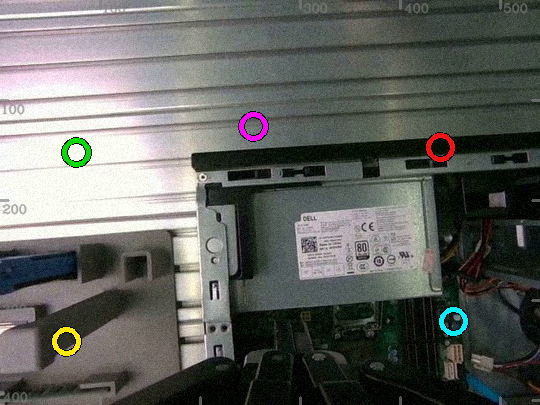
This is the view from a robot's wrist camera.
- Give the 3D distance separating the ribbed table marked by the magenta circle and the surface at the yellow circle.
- 27.0 centimetres
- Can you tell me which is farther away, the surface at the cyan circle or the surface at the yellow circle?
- the surface at the cyan circle
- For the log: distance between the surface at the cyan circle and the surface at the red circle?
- 23.2 centimetres
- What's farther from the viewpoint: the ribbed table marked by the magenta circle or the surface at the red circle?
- the ribbed table marked by the magenta circle
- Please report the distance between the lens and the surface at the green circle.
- 37.3 centimetres
